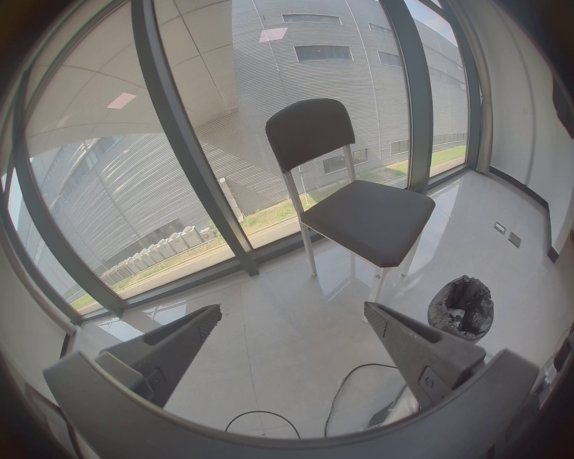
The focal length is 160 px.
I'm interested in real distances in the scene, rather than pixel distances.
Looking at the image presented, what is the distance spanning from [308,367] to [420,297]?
23.63 inches

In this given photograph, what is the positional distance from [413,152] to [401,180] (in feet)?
0.830

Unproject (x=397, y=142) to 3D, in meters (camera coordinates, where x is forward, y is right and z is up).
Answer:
(0.897, 0.810, 0.645)

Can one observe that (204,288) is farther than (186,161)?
Yes

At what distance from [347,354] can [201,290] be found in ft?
3.119

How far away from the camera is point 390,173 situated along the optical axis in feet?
3.354

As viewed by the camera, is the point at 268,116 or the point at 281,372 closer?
the point at 281,372

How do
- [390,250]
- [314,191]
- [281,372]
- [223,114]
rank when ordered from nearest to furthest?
[390,250] → [281,372] → [223,114] → [314,191]

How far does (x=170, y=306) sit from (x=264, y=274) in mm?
746

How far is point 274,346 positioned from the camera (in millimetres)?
590

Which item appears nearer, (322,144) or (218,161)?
(322,144)

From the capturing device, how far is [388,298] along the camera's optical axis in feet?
2.031

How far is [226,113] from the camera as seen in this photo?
0.594 metres

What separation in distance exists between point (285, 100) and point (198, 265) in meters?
1.149

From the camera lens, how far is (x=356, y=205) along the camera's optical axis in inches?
19.56

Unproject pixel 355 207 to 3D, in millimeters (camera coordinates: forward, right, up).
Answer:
(489, 226, 75)

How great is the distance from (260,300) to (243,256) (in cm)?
26.2

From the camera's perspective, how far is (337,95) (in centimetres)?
65.4

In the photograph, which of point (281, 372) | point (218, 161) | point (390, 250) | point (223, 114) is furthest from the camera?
point (218, 161)

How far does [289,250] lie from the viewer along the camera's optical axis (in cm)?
102.4

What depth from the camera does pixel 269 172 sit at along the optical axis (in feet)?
2.679

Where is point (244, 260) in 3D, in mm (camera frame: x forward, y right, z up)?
(863, -251, -176)

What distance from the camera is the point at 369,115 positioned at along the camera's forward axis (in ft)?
2.462
